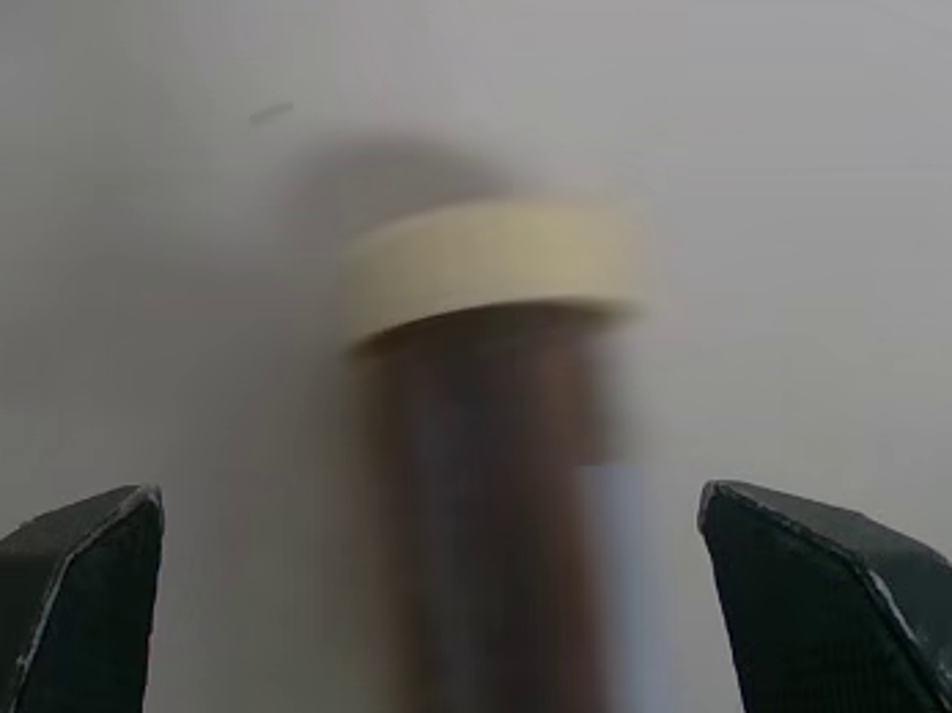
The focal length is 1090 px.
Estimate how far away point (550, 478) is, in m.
0.130
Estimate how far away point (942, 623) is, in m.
0.070
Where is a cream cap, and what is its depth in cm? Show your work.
Location: (492, 250)
Edge pixels: (477, 201), (490, 305)
Size in pixels = √((490 - 477)² + (305 - 201)²) = 105 px
Real size ≈ 1.2 cm
Depth = focal length · real size / size in pixels = 1090 · 1.2 / 105 = 12.5 cm
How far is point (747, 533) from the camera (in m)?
0.094
